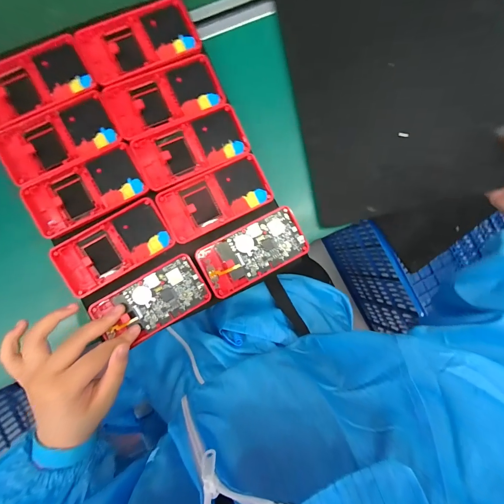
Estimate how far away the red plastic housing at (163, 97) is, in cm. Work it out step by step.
Opposite edges: (110, 116), (216, 75)
True span ≈ 12.9 cm
Span in pixels = √((216 − 110)² + (116 − 75)²) = 114 px
Focal length ≈ 280 px
Distance from the camera = focal length × true span / span in pixels = 280 × 12.9 / 114 = 31.7 cm
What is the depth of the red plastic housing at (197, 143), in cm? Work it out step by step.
Opposite edges: (139, 169), (241, 125)
True span ≈ 12.6 cm
Span in pixels = √((241 − 139)² + (169 − 125)²) = 111 px
Distance from the camera = focal length × true span / span in pixels = 280 × 12.6 / 111 = 31.8 cm
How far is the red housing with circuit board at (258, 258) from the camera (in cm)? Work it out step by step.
Opposite edges: (205, 277), (300, 227)
True span ≈ 12.3 cm
Span in pixels = √((300 − 205)² + (277 − 227)²) = 107 px
Distance from the camera = focal length × true span / span in pixels = 280 × 12.3 / 107 = 32.2 cm
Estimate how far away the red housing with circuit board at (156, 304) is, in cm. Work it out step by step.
Opposite edges: (102, 336), (203, 279)
True span ≈ 12.8 cm
Span in pixels = √((203 − 102)² + (336 − 279)²) = 116 px
Distance from the camera = focal length × true span / span in pixels = 280 × 12.8 / 116 = 30.9 cm
